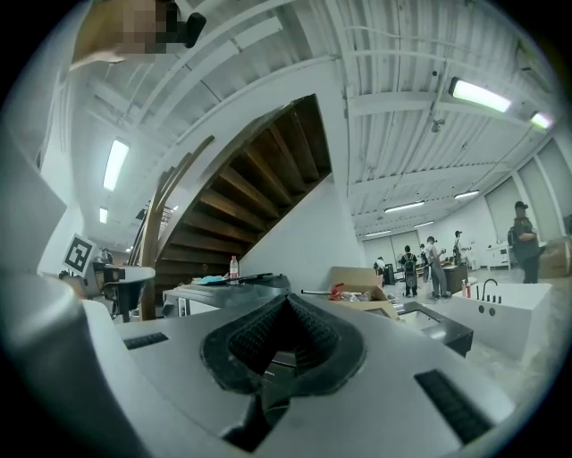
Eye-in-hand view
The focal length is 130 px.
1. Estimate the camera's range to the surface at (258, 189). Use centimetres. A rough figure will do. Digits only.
153
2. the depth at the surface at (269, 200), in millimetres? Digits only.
1777
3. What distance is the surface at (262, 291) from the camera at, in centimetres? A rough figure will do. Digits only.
124
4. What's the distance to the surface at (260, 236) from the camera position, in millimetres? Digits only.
2065
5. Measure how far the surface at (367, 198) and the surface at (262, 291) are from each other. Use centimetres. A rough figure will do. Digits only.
308
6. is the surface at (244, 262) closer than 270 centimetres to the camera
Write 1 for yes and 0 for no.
1
